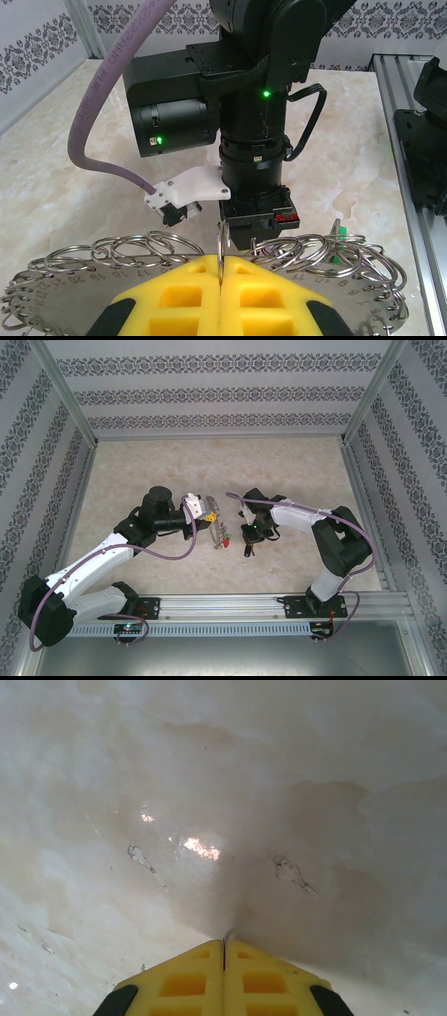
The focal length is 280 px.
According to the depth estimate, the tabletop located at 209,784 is 8 centimetres from the camera.
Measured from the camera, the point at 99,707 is 8 centimetres away.
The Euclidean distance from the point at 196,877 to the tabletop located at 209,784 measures 3 centimetres.
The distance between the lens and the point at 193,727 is 8 centimetres.
